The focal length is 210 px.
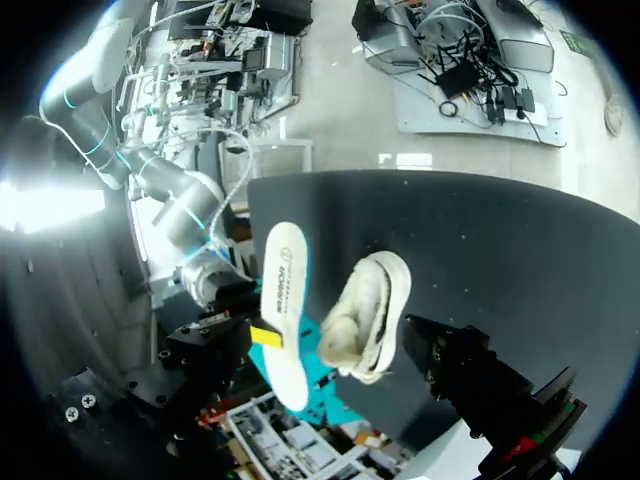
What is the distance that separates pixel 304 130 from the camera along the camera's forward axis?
147.7cm

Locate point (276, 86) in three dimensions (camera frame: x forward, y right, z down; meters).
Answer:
(1.465, -0.446, -1.434)

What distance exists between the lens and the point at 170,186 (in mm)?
323

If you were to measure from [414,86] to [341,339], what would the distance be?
1.016m

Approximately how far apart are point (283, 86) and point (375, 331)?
1.908 m

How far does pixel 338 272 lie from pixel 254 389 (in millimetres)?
2712

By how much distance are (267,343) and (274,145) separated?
4.567 feet

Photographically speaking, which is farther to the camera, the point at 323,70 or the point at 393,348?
the point at 323,70

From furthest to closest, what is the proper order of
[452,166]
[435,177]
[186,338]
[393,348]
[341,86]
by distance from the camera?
[341,86] → [452,166] → [393,348] → [435,177] → [186,338]

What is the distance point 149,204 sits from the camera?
3261 mm

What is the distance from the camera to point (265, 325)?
8.83 inches

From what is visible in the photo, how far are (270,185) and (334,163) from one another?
898mm

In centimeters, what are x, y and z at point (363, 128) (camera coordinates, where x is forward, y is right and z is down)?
(106.7, 21.4, -67.4)

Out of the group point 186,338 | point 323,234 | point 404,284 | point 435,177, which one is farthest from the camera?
point 323,234

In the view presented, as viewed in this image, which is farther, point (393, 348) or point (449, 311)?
point (393, 348)

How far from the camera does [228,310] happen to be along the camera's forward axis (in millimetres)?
256

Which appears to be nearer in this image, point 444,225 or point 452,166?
point 444,225

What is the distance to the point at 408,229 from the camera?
0.263m

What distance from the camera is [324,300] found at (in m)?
0.467

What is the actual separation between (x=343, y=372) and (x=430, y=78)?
1.062 metres

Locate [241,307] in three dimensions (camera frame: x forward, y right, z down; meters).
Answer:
(0.269, -0.117, 0.085)

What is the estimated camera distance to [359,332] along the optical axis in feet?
0.978

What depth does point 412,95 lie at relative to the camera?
0.719 m
